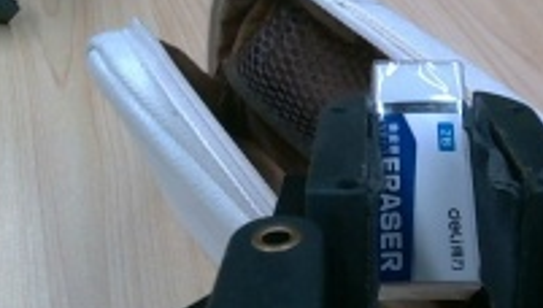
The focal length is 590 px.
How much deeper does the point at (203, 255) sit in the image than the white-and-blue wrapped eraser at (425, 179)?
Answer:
~15.7 cm
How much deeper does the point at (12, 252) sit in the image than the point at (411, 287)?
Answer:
~16.3 cm
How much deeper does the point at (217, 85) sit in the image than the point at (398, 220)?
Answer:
~14.1 cm
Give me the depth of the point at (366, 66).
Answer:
~19.0 cm
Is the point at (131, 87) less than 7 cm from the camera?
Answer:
no
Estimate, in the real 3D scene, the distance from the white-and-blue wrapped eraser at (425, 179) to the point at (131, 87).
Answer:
~9.6 cm
